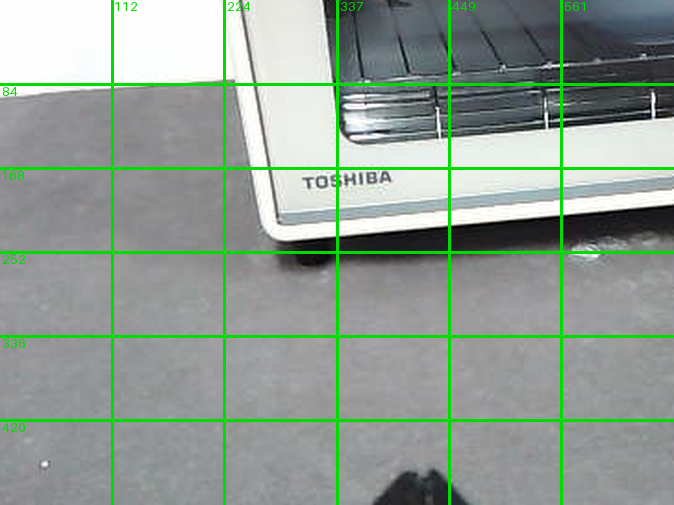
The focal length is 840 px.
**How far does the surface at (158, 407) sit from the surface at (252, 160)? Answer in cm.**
11.8

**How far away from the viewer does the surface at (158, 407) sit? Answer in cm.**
34.6

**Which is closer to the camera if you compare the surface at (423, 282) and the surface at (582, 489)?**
surface at (582, 489)

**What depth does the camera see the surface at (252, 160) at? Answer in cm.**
38.7

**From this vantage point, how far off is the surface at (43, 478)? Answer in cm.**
31.5

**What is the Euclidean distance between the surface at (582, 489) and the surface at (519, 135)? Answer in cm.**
17.5

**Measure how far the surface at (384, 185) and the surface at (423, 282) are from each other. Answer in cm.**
5.2

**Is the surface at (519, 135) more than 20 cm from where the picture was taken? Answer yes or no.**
yes

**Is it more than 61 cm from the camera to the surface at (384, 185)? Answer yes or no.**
no

